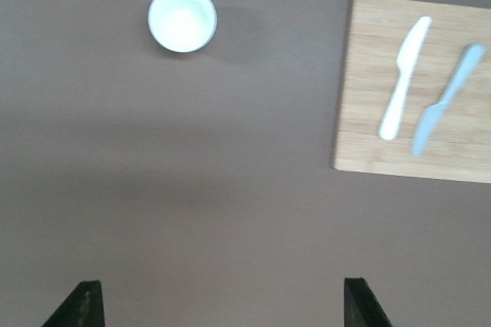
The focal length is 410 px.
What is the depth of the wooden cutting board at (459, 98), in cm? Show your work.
Actual size: about 23.8 cm
Edge pixels: (452, 179), (469, 7)
Size in pixels = sqrt((469 - 452)^2 + (179 - 7)^2) = 173 px
Distance = focal length * actual size / size in pixels = 410 * 23.8 / 173 = 56.4 cm
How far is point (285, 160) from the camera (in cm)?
58.2
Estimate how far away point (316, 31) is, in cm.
56.1
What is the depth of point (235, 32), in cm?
55.9
